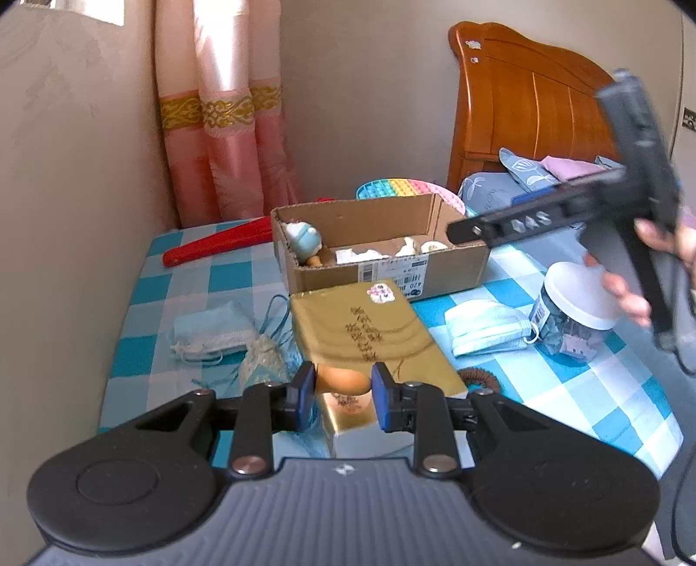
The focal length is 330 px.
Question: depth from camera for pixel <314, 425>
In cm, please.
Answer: 23.8

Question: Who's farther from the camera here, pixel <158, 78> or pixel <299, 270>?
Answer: pixel <158, 78>

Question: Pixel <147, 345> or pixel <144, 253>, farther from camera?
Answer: pixel <144, 253>

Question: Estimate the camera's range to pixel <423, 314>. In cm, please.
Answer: 34.4

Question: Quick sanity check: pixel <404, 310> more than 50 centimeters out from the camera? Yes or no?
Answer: no

